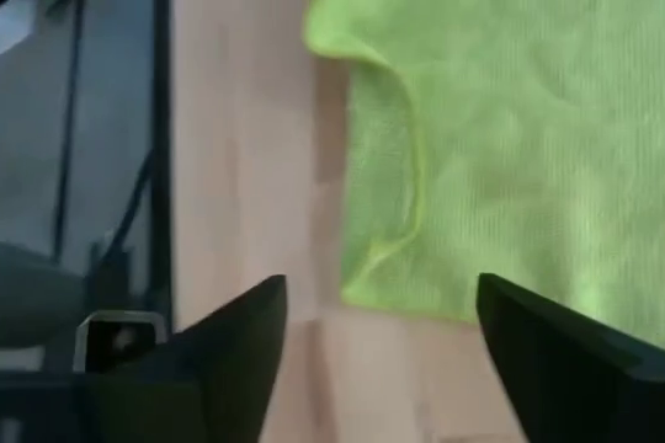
Q1. The lime green towel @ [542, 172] is how far from the camera?
A. 105 mm
B. 67 mm
C. 166 mm
D. 42 mm
A1. C.

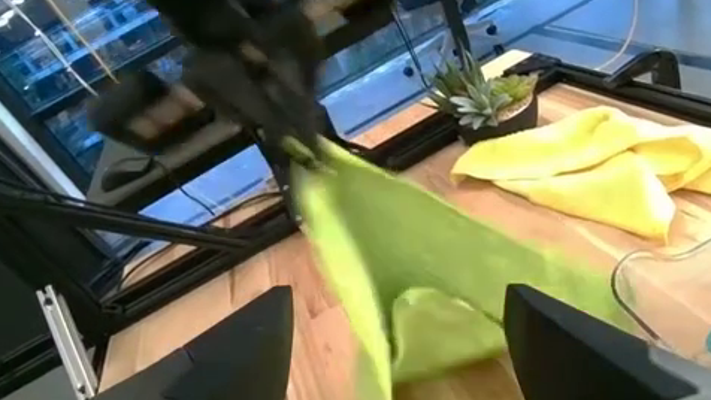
Q2. The towel @ [596, 166] is how far from the camera?
A. 135 mm
B. 205 mm
C. 312 mm
D. 475 mm
A2. D.

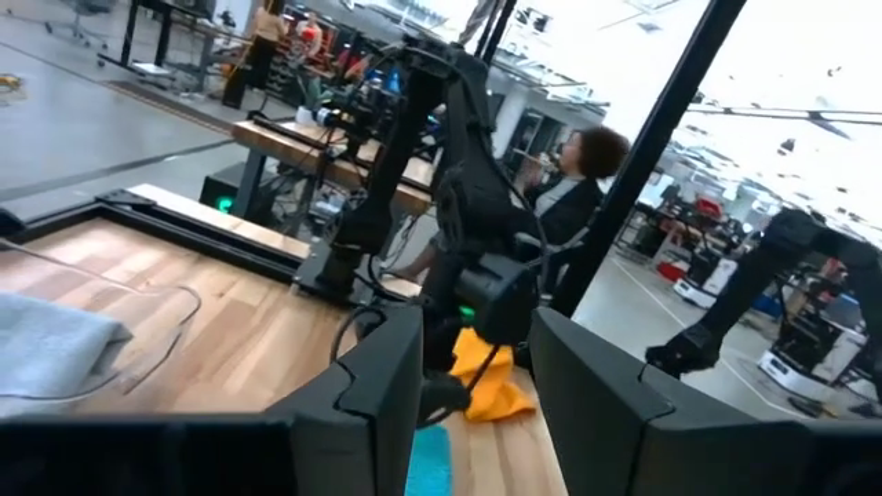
Q3. The towel @ [62, 342] is how far from the camera?
A. 896 mm
B. 372 mm
C. 1392 mm
D. 577 mm
A3. B.

